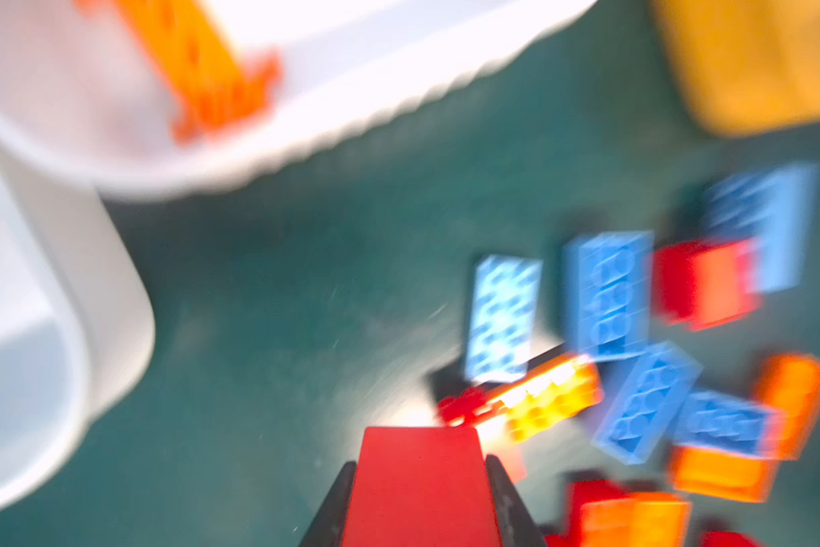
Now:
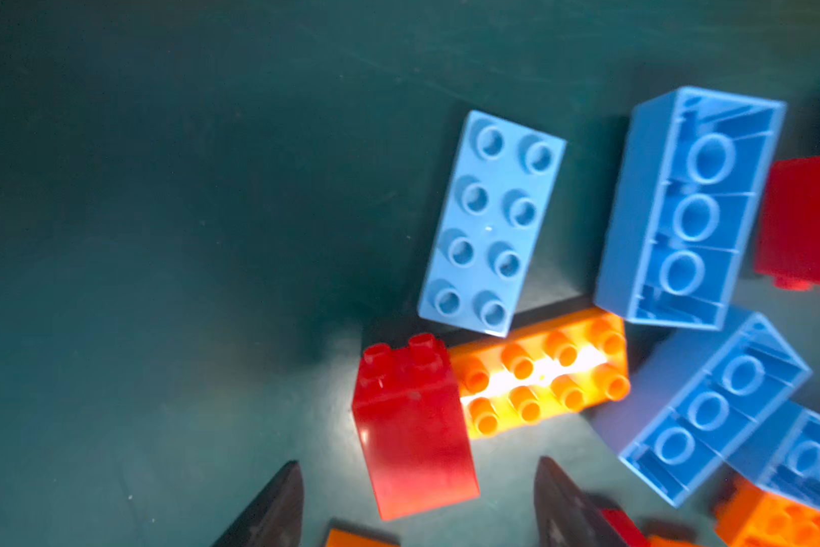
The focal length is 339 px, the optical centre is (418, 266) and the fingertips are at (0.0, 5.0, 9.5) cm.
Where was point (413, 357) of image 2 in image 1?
[467, 402]
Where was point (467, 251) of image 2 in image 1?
[491, 336]
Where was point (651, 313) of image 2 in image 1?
[595, 355]
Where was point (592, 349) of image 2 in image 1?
[571, 378]
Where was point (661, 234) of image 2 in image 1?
[590, 313]
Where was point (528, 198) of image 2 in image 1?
[523, 298]
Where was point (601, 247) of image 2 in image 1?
[566, 316]
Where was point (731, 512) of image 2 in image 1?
[678, 465]
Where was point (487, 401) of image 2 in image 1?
[516, 421]
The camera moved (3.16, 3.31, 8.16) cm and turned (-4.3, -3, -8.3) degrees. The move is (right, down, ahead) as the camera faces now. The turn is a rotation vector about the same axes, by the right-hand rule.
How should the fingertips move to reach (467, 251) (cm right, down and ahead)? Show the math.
Match in image 1: (491, 336)
Lens distortion: small, but non-square pixels can throw off triangulation
Depth by eye ~ 11.1 cm
Right of the camera = (x - centre x) * depth / focal length = (467 - 418) * 11.1 / 339 = 1.6 cm
Down from the camera = (y - centre y) * depth / focal length = (251 - 266) * 11.1 / 339 = -0.5 cm
Offset = (right, down, depth) - fingertips = (1.6, -0.5, 11.1) - (0.0, 5.0, 9.5) = (1.6, -5.5, 1.6) cm
Between the fingers? no
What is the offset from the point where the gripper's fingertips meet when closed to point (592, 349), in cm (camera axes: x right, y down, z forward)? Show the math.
Match in image 1: (571, 378)
Lens distortion: small, but non-square pixels can throw off triangulation
Depth by eye ~ 12.3 cm
Right of the camera ~ 6.3 cm
Down from the camera ~ 2.8 cm
Offset = (right, down, depth) - fingertips = (6.3, 2.8, 12.3) - (0.0, 5.0, 9.5) = (6.3, -2.2, 2.8) cm
Between the fingers? no
